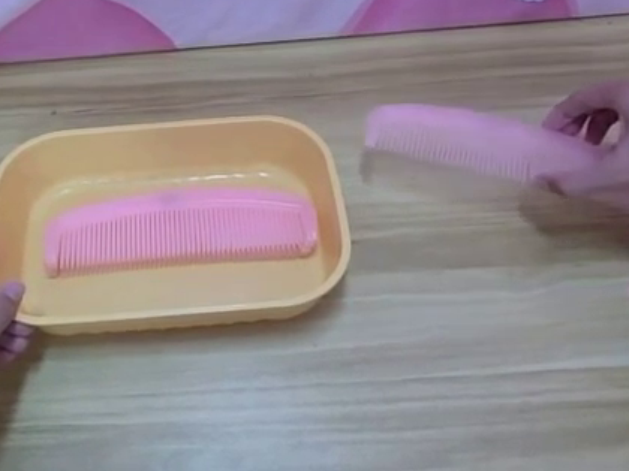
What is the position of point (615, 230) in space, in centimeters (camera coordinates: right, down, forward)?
(21.7, -0.7, 55.6)

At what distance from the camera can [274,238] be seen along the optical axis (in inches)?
20.18

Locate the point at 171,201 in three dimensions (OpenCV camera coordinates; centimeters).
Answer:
(-10.6, -2.7, 51.0)

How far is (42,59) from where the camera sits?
23.39 inches

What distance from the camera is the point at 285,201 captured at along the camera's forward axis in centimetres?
52.0

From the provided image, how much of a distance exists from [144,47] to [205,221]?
8.57 inches

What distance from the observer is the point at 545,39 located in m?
0.634

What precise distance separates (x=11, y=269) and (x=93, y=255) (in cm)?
6.5

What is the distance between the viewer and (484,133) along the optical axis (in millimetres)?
527

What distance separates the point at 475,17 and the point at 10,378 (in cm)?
50.7

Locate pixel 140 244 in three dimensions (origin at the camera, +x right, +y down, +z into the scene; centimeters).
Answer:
(-12.5, 0.9, 49.7)

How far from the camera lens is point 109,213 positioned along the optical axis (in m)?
0.496

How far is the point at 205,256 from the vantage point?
50.6 centimetres

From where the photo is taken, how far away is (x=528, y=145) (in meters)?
0.526

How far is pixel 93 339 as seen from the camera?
19.09 inches
